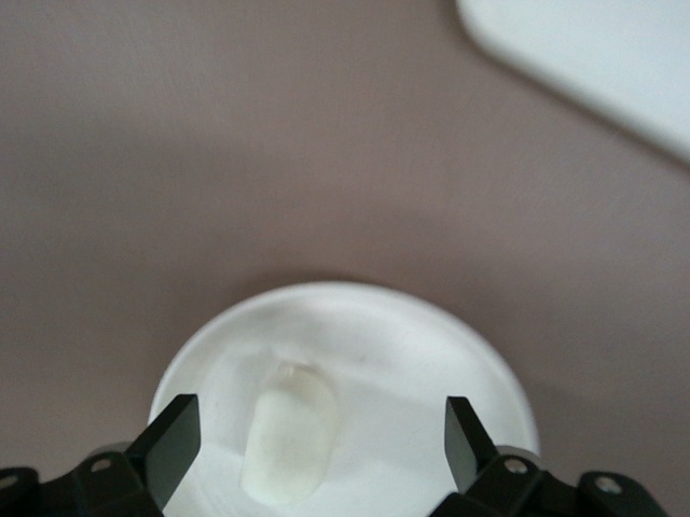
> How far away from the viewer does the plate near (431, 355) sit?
0.213 meters
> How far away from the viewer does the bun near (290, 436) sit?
0.213 meters
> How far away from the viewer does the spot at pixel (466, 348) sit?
0.205 meters
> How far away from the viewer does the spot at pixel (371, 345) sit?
0.216 meters
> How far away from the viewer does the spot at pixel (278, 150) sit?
0.205 meters
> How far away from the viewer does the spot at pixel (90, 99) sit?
0.204 meters
